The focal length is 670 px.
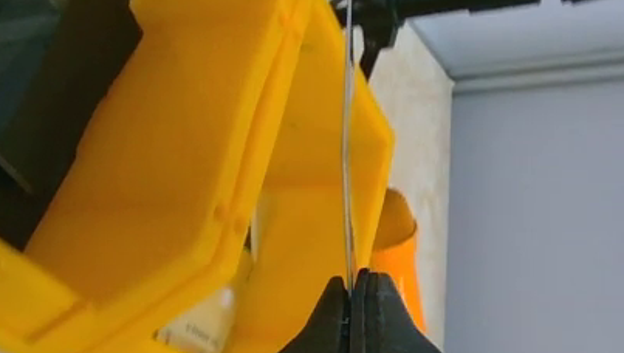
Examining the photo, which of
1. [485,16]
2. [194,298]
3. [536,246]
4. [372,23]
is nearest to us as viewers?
[194,298]

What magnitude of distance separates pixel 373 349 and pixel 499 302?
2.203 feet

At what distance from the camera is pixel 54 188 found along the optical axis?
0.808 ft

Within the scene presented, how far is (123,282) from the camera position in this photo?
215 mm

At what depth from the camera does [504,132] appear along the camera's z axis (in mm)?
780

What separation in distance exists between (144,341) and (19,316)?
0.143ft

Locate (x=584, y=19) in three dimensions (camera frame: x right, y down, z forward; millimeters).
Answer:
(272, -157, 653)

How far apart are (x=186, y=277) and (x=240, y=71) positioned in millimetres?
80

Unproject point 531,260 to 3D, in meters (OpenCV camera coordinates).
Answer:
(0.245, 0.094, 0.725)

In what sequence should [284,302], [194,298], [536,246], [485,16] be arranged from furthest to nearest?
[536,246]
[485,16]
[284,302]
[194,298]

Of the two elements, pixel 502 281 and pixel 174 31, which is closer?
pixel 174 31

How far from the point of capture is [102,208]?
236mm

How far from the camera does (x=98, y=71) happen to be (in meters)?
0.264

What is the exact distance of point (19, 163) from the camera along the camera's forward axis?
23.1 centimetres

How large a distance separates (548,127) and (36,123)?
0.635 meters

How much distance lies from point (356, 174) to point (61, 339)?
187 mm

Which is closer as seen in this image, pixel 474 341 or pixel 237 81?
pixel 237 81

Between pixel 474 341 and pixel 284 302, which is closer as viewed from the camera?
pixel 284 302

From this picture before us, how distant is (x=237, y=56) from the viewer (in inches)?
10.09

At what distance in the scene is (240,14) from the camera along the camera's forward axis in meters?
0.271

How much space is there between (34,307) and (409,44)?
1.649ft

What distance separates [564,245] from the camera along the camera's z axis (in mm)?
713

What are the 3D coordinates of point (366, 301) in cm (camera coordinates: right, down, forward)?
(1.1, 2.4, 13.0)
